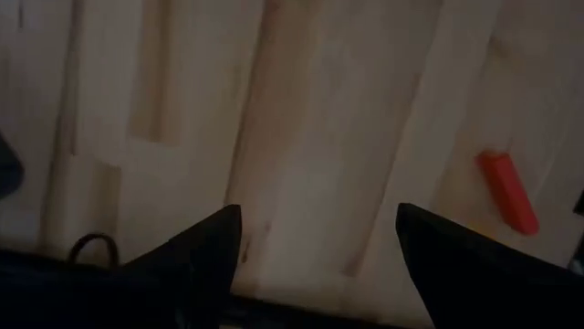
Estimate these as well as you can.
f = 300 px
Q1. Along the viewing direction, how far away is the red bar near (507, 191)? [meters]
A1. 0.24 m

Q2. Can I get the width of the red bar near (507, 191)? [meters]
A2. 0.03 m

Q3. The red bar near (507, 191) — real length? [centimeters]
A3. 8 cm

